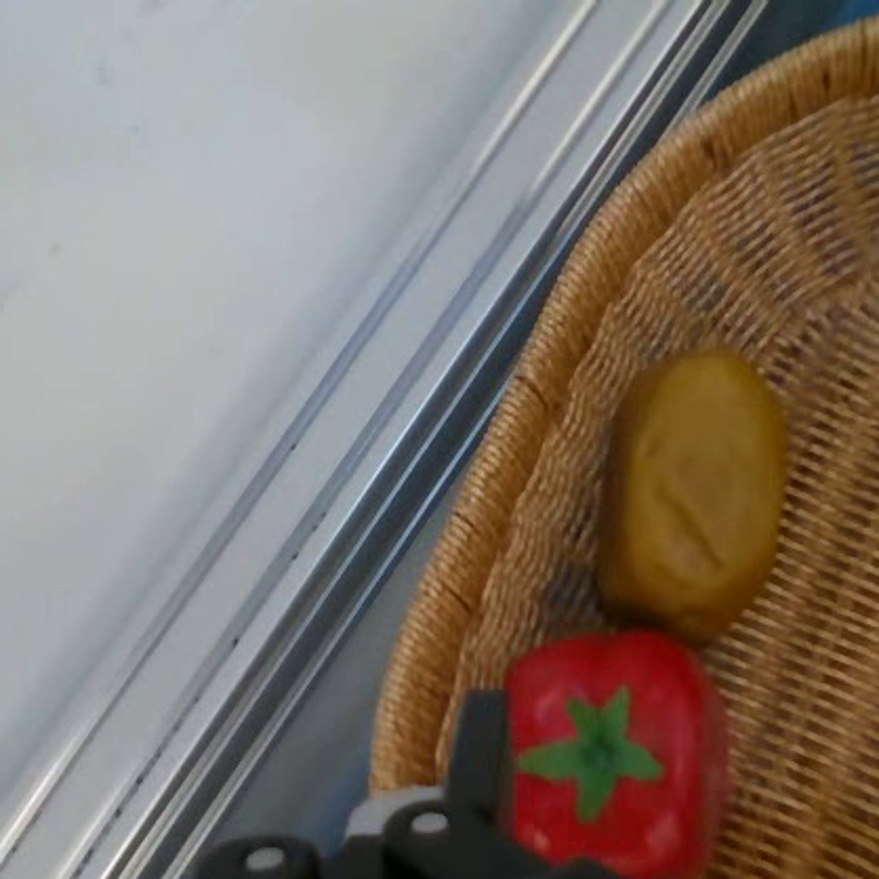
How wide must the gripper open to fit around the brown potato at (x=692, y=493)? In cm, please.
I'd put it at 5.4 centimeters.
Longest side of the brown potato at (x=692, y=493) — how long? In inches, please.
Probably 3.5 inches.
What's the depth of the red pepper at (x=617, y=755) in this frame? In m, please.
Roughly 0.350 meters from the viewpoint.
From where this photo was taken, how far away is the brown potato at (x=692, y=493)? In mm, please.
373 millimeters from the camera.
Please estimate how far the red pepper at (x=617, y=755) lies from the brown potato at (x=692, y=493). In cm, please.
Roughly 8.0 centimeters in a straight line.
